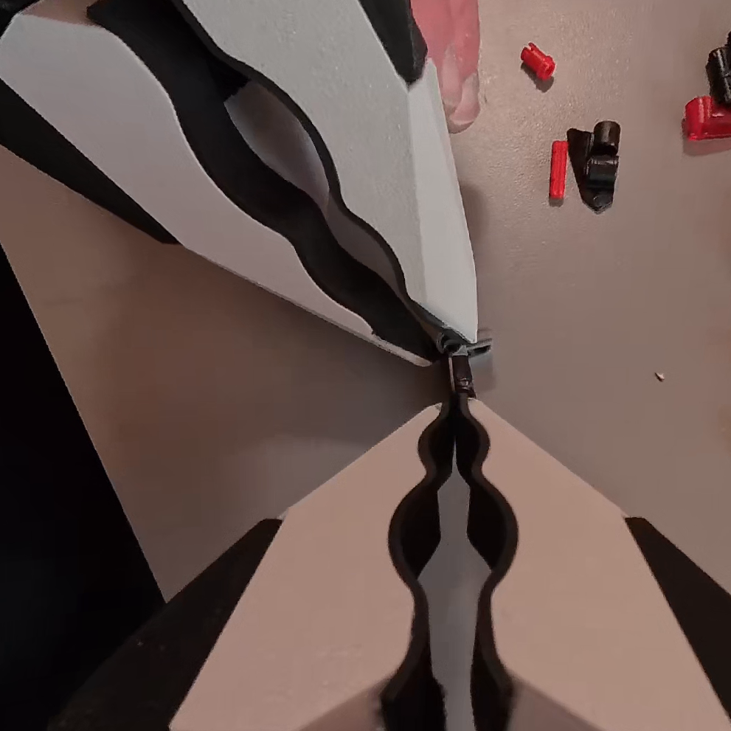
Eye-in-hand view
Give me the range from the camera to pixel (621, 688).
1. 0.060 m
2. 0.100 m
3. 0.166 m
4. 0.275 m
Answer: 1.
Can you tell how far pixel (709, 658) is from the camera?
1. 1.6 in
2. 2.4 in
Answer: 2.
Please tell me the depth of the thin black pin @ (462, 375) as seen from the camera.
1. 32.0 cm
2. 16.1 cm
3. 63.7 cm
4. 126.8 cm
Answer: 2.
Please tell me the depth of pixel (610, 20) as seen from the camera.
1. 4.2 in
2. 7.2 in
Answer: 2.
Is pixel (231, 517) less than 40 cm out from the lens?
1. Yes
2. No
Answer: 1.
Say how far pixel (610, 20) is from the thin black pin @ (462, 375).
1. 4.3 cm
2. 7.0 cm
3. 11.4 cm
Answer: 3.
